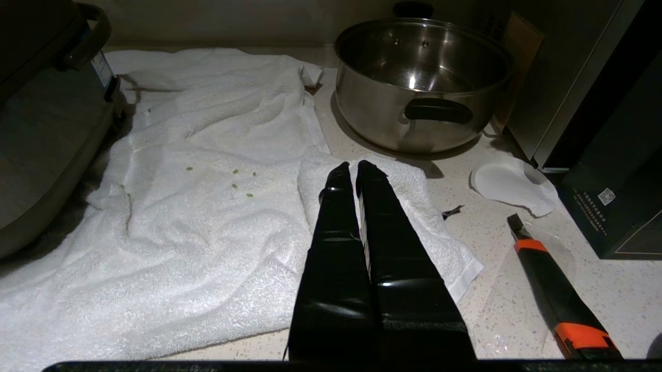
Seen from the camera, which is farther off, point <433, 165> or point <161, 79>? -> Point <161, 79>.
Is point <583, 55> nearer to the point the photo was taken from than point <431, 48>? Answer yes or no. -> Yes.
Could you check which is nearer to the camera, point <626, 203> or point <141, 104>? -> Point <626, 203>, I think.
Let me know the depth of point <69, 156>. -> Roughly 35.8 cm from the viewpoint.
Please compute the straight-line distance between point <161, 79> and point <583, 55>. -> Best guess: 61.1 cm.
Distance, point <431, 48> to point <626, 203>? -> I get 36.2 cm.
